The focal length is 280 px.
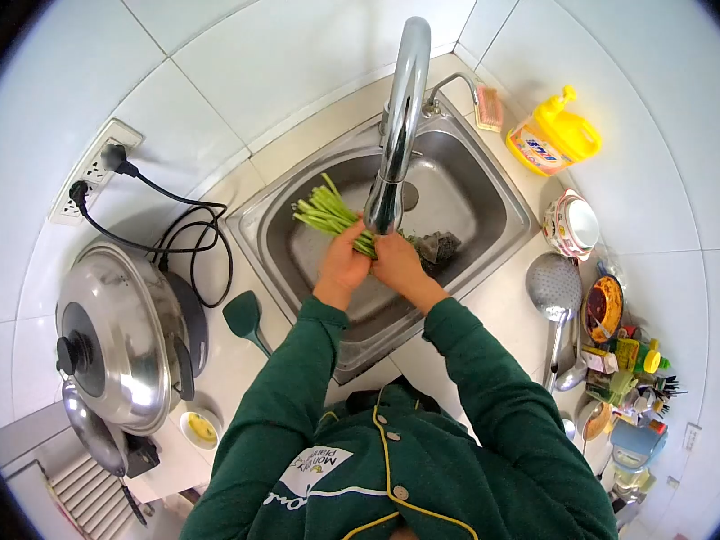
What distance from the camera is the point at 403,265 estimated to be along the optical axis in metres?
0.401

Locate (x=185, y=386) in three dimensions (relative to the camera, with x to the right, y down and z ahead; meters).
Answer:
(-0.253, 0.165, 0.313)

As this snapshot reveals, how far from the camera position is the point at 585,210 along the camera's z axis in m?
0.449

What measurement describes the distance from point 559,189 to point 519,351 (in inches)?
16.42

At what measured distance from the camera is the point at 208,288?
52.0cm

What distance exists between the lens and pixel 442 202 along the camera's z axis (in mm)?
711

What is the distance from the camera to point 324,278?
39.6 centimetres

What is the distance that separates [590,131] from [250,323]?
29.87 inches

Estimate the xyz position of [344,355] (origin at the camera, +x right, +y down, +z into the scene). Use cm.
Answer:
(-3.3, 17.5, 55.2)

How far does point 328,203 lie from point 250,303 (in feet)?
0.849

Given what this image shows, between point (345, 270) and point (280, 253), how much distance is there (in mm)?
313

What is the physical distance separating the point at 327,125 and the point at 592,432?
110.3 cm

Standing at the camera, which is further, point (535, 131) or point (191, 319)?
point (191, 319)

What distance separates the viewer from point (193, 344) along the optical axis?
1.613 feet

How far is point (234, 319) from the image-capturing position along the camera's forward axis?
511mm

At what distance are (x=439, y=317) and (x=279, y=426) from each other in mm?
243

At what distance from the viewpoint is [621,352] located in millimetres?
432

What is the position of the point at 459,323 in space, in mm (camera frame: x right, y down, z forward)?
(126, 68, 331)

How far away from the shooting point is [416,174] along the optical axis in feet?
2.293
